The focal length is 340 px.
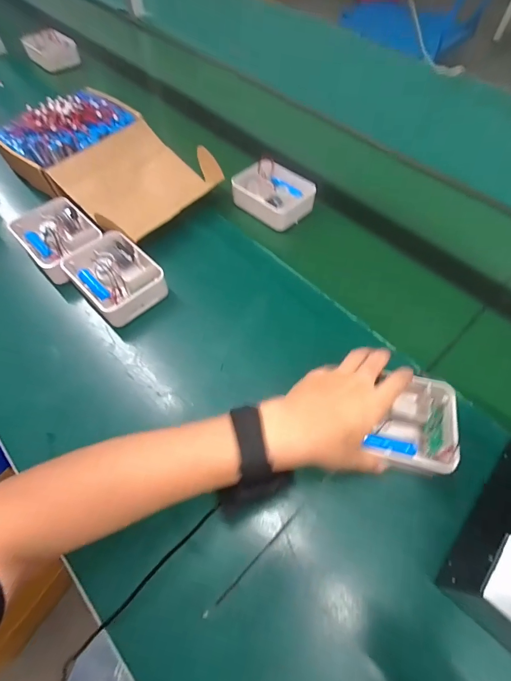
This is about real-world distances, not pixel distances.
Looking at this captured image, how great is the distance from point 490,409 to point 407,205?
1.548ft

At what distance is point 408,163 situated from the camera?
68.3 centimetres

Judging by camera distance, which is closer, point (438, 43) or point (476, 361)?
point (476, 361)

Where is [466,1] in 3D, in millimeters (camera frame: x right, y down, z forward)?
(1083, -1740, 1740)

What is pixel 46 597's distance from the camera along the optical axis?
2.523 ft

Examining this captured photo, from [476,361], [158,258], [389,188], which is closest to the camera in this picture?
[476,361]

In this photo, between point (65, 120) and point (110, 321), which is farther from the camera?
point (65, 120)

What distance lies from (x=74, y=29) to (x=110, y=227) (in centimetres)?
98.5

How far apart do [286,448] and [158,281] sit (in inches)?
12.08

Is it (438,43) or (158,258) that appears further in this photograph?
(438,43)

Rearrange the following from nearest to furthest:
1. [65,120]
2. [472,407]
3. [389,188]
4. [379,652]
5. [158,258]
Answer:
[379,652], [472,407], [158,258], [65,120], [389,188]

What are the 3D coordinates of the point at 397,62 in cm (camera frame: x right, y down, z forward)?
(38.6, -75.7, 92.5)

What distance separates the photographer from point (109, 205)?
564 mm

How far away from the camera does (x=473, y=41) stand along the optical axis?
2.003 m

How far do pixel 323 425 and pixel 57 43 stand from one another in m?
1.120

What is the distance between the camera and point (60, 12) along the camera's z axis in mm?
1090

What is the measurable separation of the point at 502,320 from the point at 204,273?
17.47 inches

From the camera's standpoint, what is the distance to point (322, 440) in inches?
11.09

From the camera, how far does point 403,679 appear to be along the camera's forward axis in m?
0.317

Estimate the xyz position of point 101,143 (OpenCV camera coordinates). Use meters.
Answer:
(-0.269, -0.345, 0.592)

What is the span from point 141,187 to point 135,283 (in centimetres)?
22.0

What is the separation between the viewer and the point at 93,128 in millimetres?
590

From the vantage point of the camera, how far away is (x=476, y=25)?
1.919 meters
